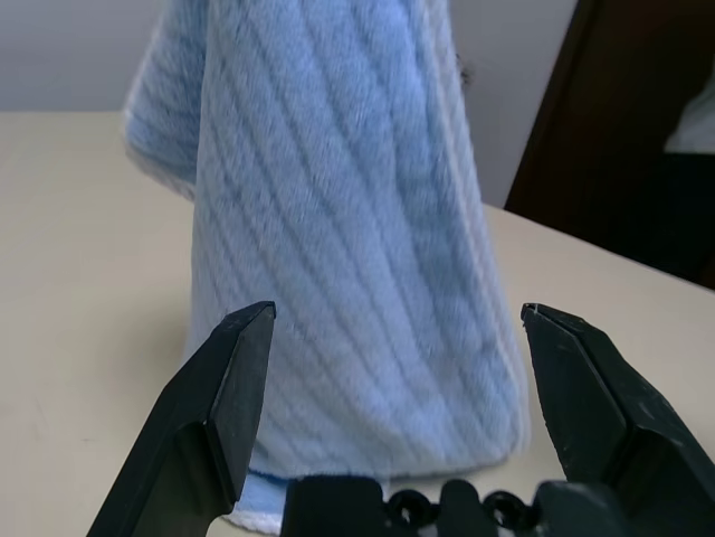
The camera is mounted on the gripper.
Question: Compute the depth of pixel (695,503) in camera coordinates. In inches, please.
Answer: 2.5 in from the camera.

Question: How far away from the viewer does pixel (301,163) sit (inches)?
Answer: The camera is 6.3 in from pixel (301,163).

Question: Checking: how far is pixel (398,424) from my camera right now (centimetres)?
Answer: I'd estimate 20.7 cm.

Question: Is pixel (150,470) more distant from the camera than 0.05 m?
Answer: yes

